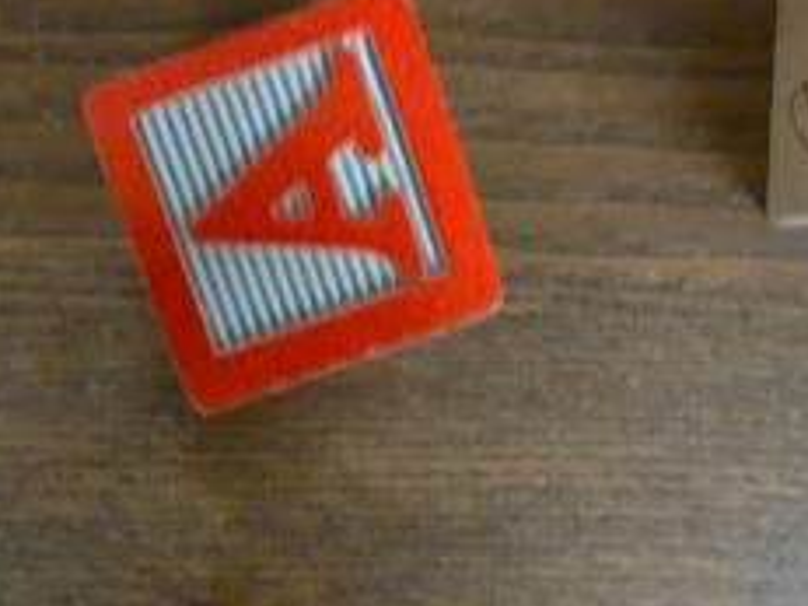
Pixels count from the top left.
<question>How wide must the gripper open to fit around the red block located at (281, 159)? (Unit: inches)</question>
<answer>about 1.2 in</answer>
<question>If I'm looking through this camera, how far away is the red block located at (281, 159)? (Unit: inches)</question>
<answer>about 4.0 in</answer>
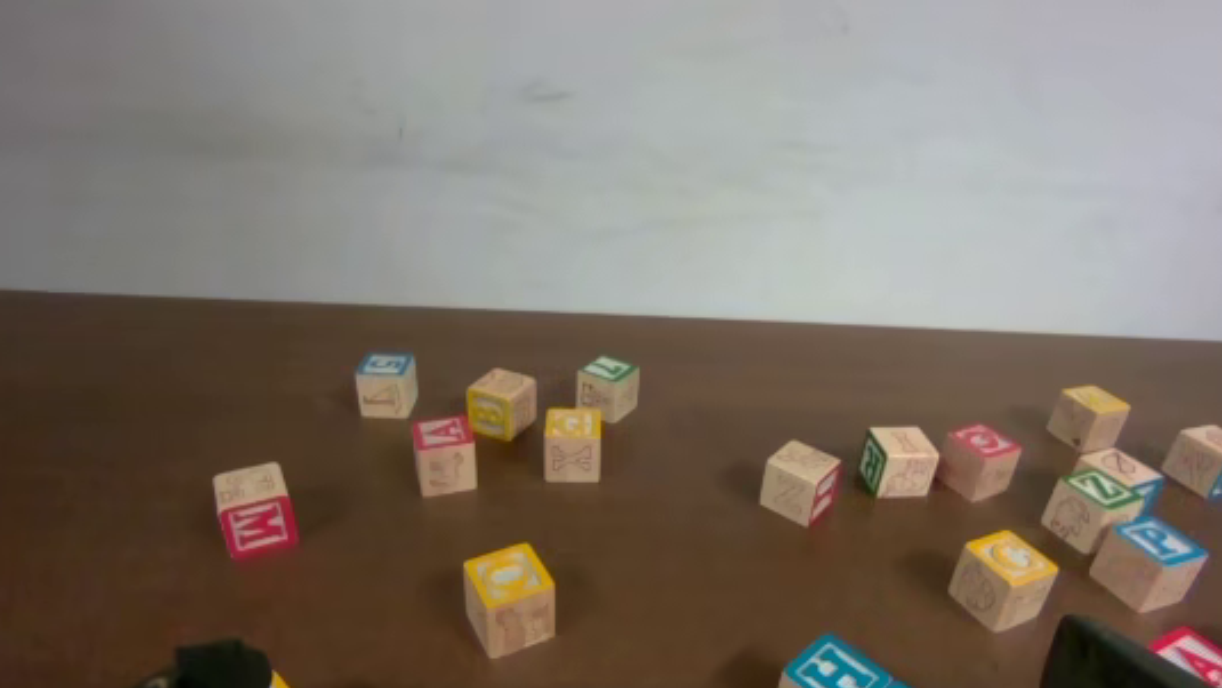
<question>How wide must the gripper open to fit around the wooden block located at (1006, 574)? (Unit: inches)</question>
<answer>about 1.7 in</answer>
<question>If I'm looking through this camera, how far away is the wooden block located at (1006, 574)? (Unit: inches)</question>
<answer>about 13.0 in</answer>
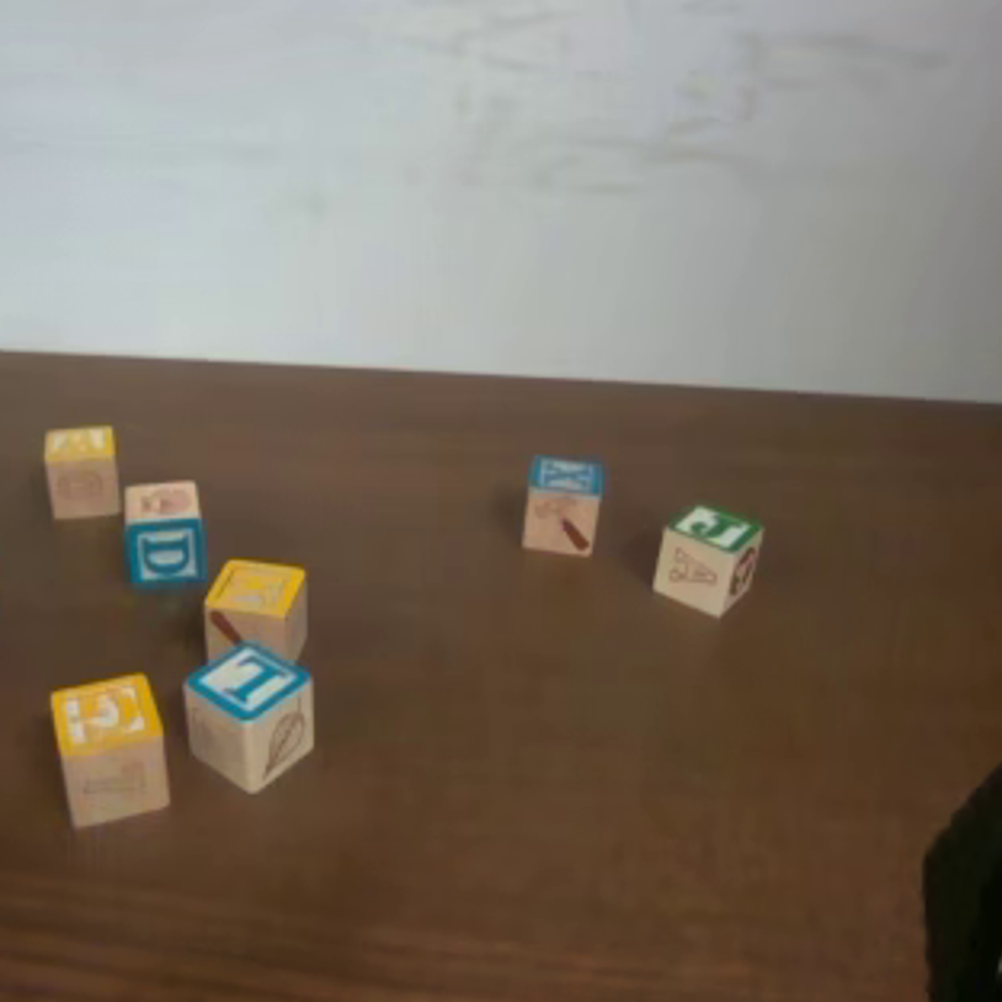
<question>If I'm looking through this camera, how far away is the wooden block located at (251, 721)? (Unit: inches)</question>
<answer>about 12.6 in</answer>
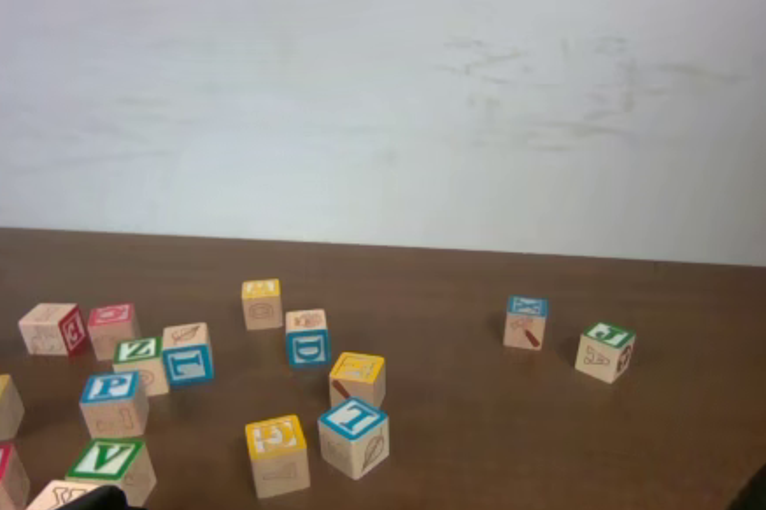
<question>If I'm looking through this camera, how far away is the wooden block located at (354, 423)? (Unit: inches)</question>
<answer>about 13.1 in</answer>
